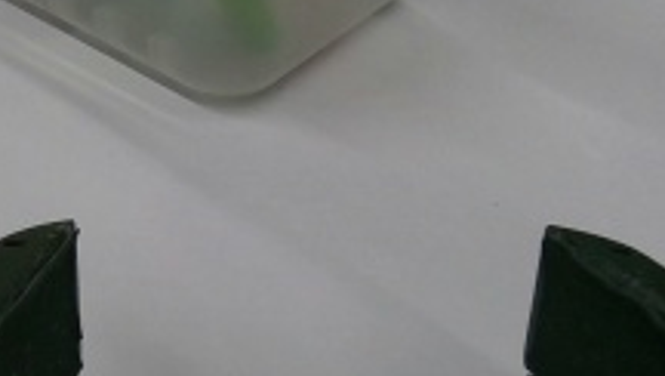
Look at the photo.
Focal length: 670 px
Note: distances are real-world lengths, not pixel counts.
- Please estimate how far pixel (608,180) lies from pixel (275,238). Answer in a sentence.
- In the real scene, pixel (608,180) and pixel (275,238) are separated by 11.4 cm, point to point.
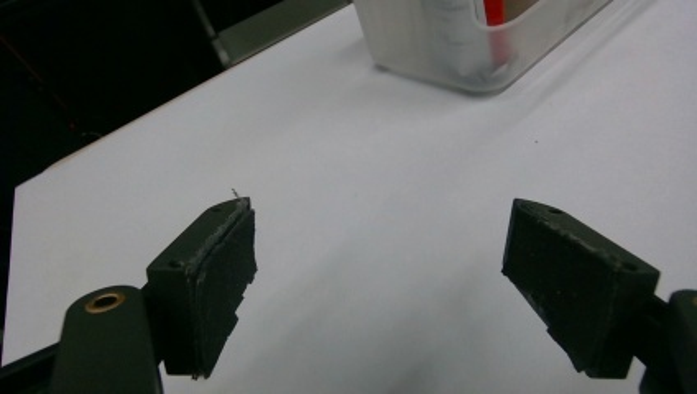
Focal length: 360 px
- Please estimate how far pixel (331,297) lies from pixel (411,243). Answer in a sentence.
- In the real scene, pixel (331,297) and pixel (411,243) are separated by 4.9 cm, point to point.
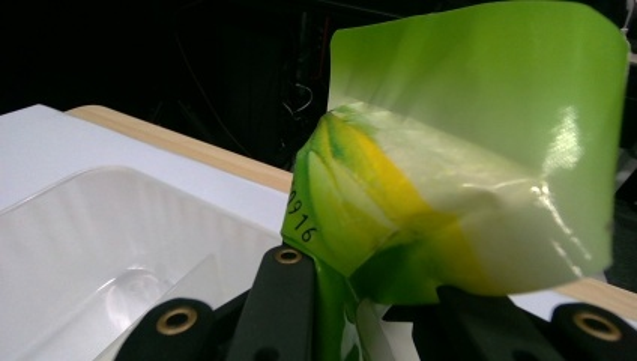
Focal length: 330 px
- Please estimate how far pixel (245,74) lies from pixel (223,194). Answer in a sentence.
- In the real scene, pixel (245,74) and pixel (223,194) are separated by 105.6 cm, point to point.
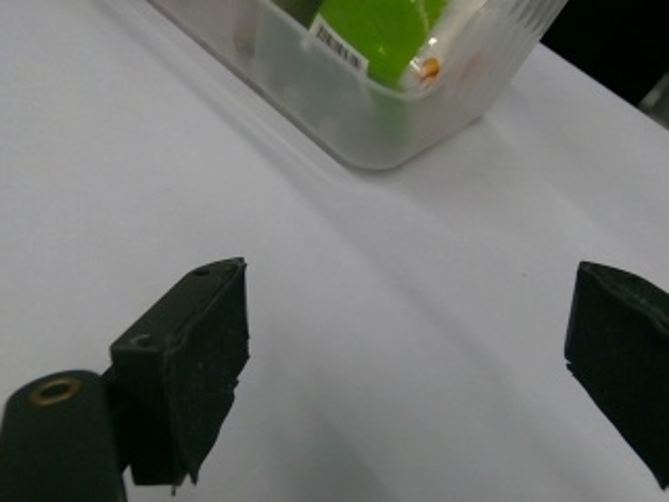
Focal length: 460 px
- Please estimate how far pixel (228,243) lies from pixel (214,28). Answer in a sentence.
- In the real scene, pixel (228,243) and pixel (214,28) are separated by 12.4 cm, point to point.
